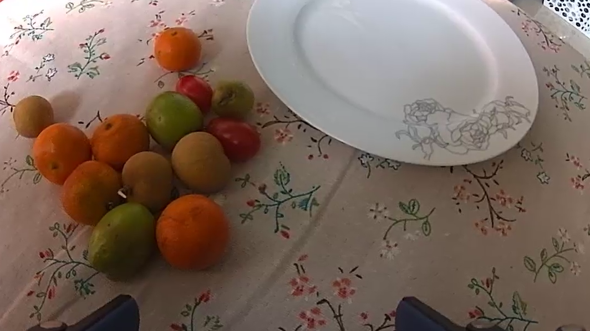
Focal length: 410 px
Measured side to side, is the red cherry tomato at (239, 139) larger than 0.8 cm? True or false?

true

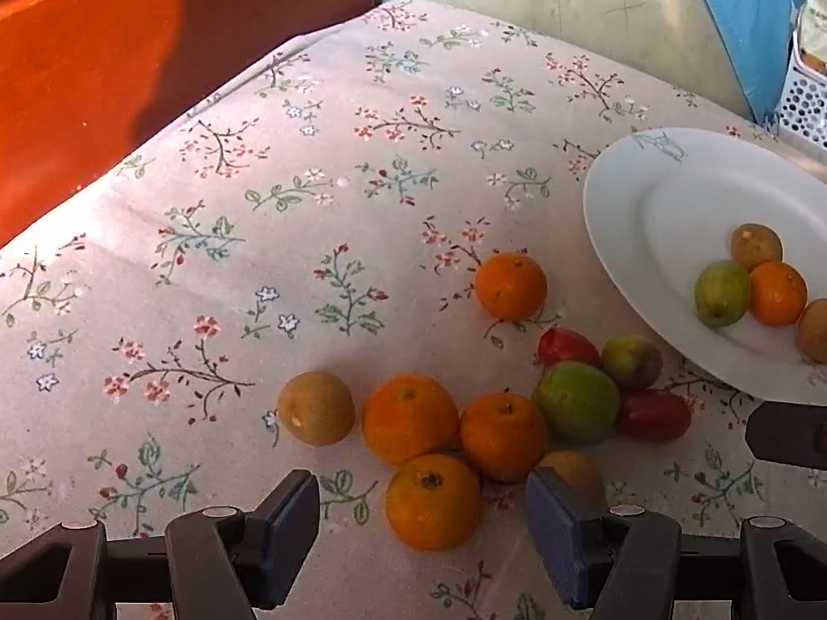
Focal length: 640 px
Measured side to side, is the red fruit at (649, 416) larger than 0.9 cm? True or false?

true

